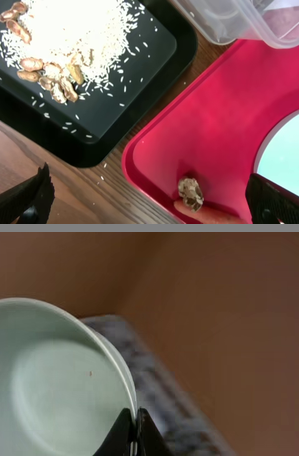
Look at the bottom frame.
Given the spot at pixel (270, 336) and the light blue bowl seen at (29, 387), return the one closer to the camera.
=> The light blue bowl seen at (29, 387)
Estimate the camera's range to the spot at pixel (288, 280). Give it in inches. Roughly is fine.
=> Approximately 15 inches
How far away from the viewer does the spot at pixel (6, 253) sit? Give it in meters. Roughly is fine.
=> Approximately 0.32 meters
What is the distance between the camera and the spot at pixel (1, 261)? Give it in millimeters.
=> Approximately 325 millimeters
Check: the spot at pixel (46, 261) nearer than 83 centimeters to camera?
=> Yes
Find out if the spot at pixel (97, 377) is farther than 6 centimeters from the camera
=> Yes
